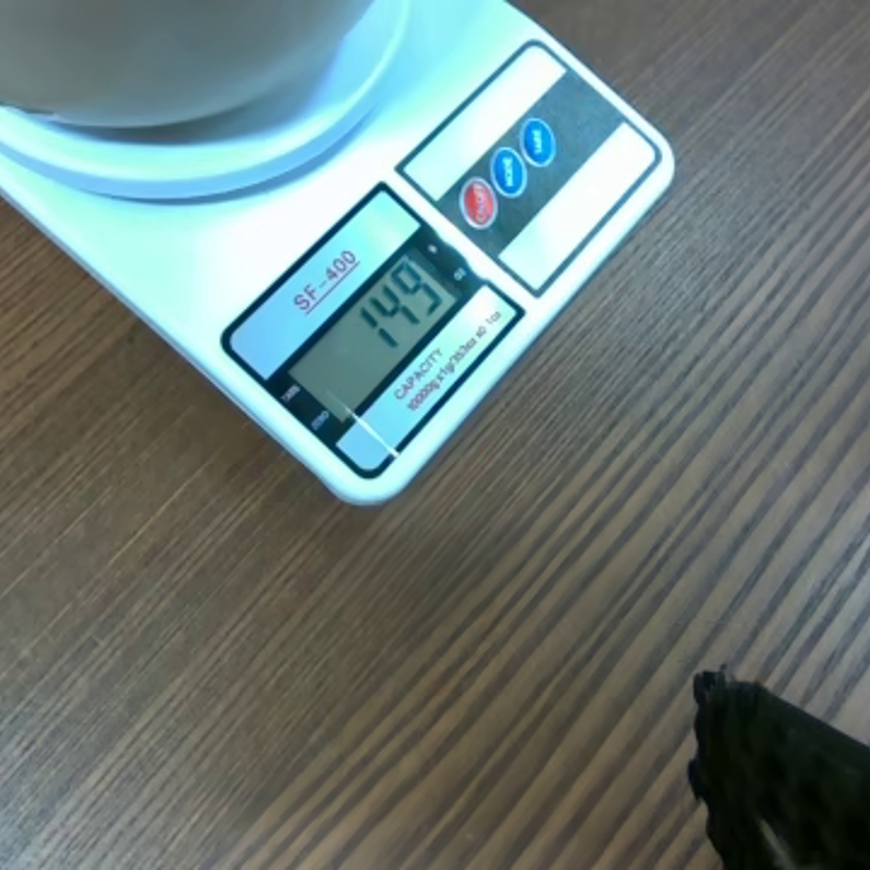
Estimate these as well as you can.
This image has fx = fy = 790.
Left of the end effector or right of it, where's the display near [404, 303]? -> right
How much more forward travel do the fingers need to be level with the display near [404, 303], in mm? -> 139 mm
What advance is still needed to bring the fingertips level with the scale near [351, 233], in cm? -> 15.0 cm
